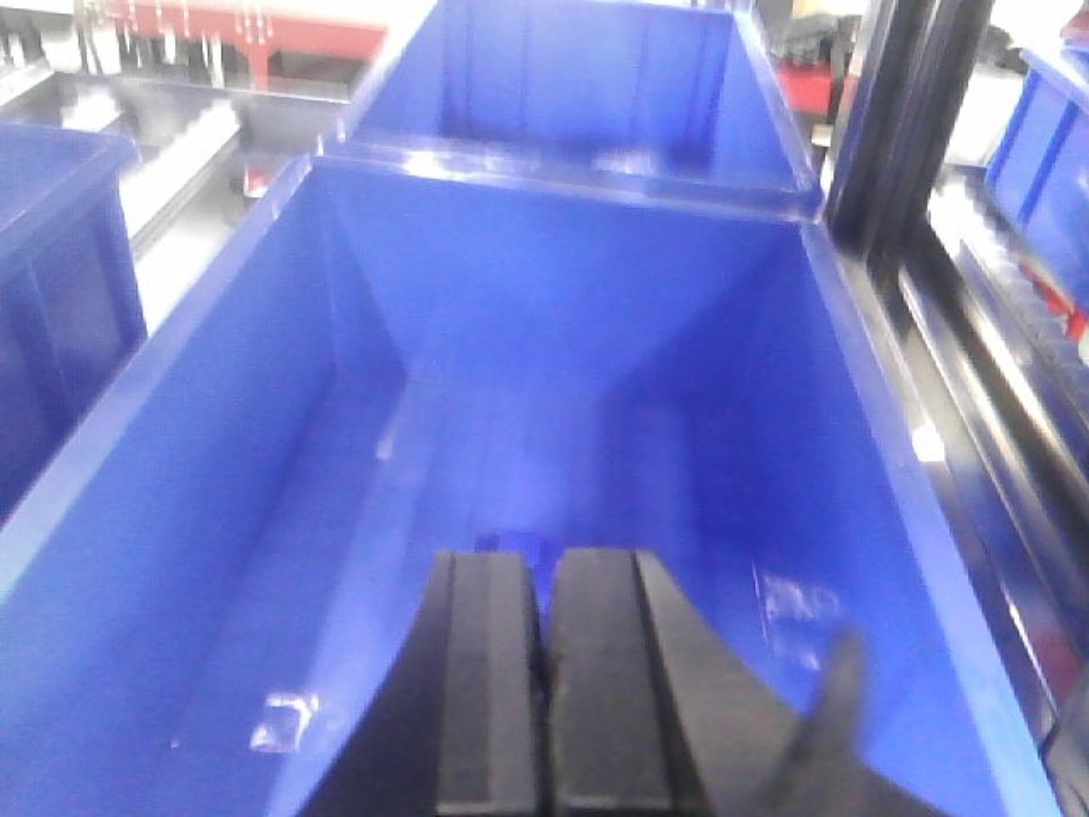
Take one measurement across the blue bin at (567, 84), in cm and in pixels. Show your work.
True size ≈ 35.8 cm
Edges: (383, 58), (790, 117)
Apparent size = √((790 - 383)² + (117 - 58)²) = 411 px
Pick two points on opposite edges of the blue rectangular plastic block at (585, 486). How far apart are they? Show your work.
True size ≈ 35.8 cm
Edges: (36, 486), (928, 486)
Apparent size = 928 - 36 = 892 px
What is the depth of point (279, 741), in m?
0.42
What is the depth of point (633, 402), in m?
0.65
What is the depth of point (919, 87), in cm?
75.6
